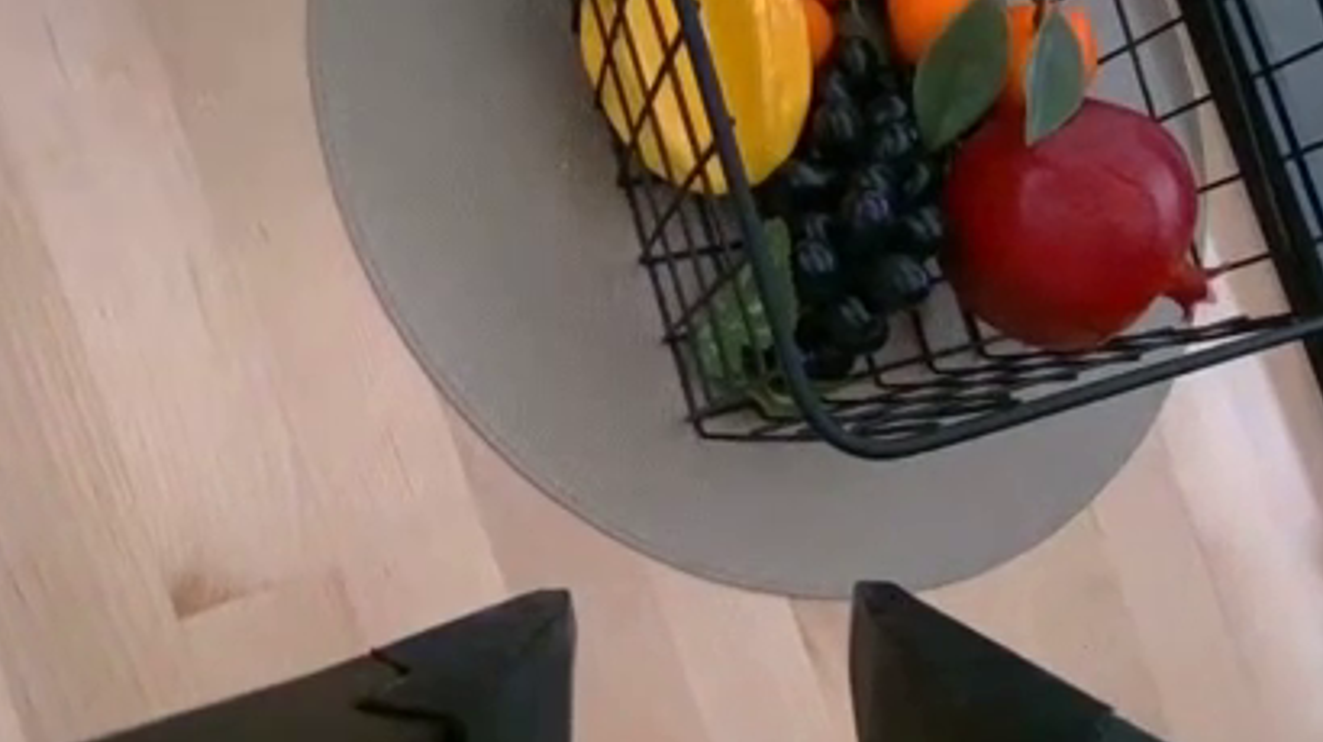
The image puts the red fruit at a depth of thirteen inches.
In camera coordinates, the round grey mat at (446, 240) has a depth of thirteen inches.
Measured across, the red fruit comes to three inches.
